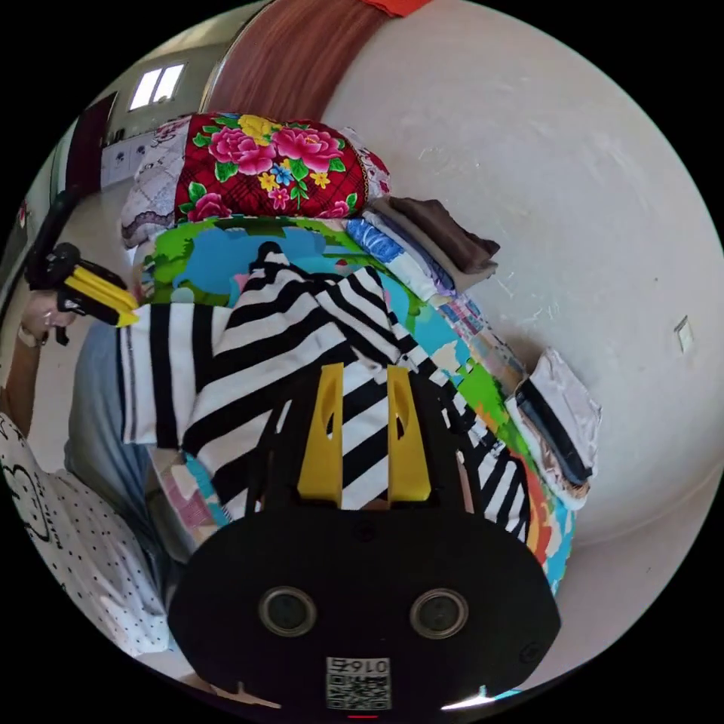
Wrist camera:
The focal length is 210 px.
Operator: Estimate depth: the point at (401, 287).
Robot: 742 mm
Operator: Estimate depth: the point at (517, 527).
Robot: 372 mm
Operator: Estimate depth: the point at (210, 460).
Robot: 229 mm
